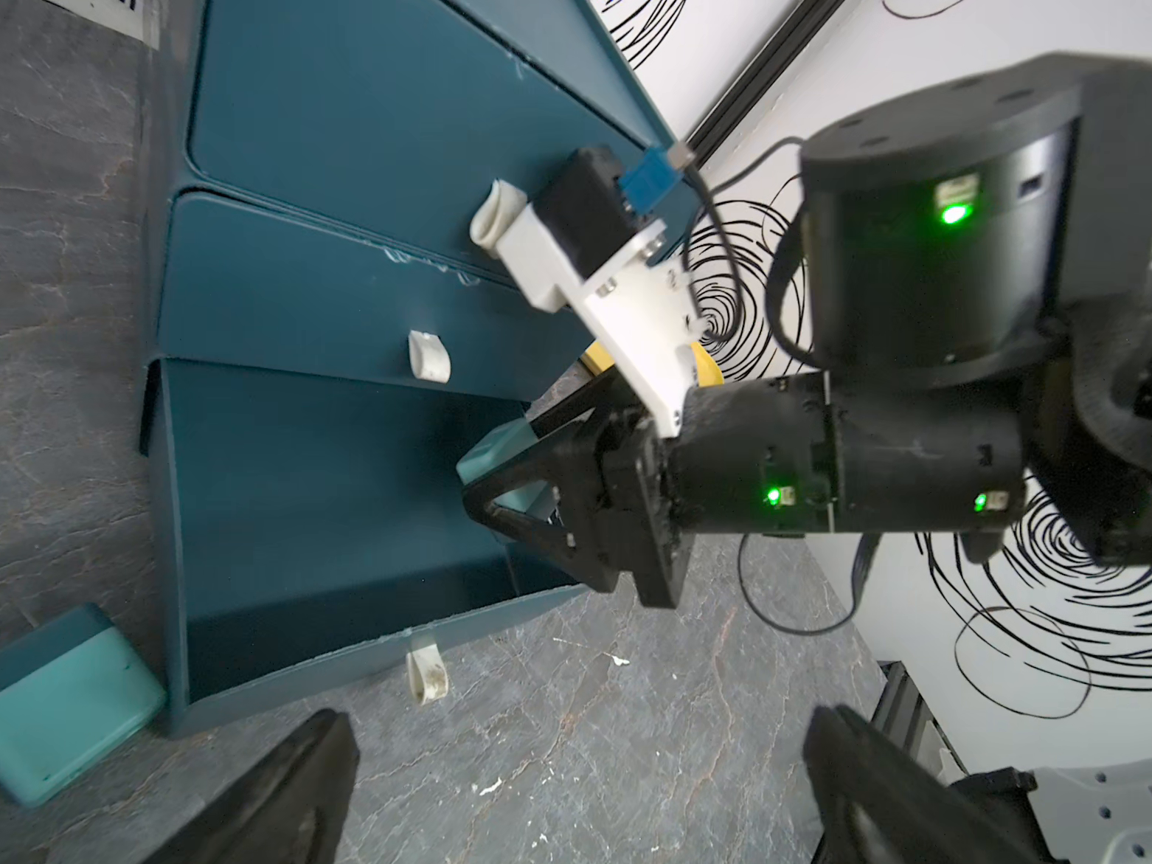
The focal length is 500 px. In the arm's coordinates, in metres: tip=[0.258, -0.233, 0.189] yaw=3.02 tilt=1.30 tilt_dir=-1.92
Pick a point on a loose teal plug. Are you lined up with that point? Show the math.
Loose teal plug: at (49, 702)
Going straight down, the gripper lands at: (297, 838)
Gap right in the image ≈ -0.094 m
Gap up in the image ≈ 0.026 m
Image right, in the arm's axes = (cos(yaw), sin(yaw)) = (cos(3.02), sin(3.02)) = (-0.993, 0.121)
Image up, in the arm's axes = (-sin(yaw), cos(yaw)) = (-0.121, -0.993)
Move = gap right × image right + gap up × image up = -0.094 × (-0.993, 0.121) + 0.026 × (-0.121, -0.993) = (0.090, -0.037) m
Target = tip + move = (0.258, -0.233) + (0.090, -0.037) = (0.348, -0.270) m
Length of the move = √(0.090² + (-0.037)²) = 0.097 m
Lined up (within 0.02 m)? 0.097 ≥ 0.02, so no
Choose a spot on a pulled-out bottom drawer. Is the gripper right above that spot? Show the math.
Pulled-out bottom drawer: at (337, 536)
Going straight down, the gripper lands at: (297, 838)
Gap right in the image ≈ -0.025 m (measured in the arm's xy plane; from this camera angle, the point appears right of the landing spot)
Gap up in the image ≈ 0.122 m
Image right, in the arm's axes = (cos(yaw), sin(yaw)) = (cos(3.02), sin(3.02)) = (-0.993, 0.121)
Image up, in the arm's axes = (-sin(yaw), cos(yaw)) = (-0.121, -0.993)
Move = gap right × image right + gap up × image up = -0.025 × (-0.993, 0.121) + 0.122 × (-0.121, -0.993) = (0.010, -0.124) m
Target = tip + move = (0.258, -0.233) + (0.010, -0.124) = (0.268, -0.357) m
Length of the move = √(0.010² + (-0.124)²) = 0.124 m
Lined up (within 0.02 m)? 0.124 ≥ 0.02, so no
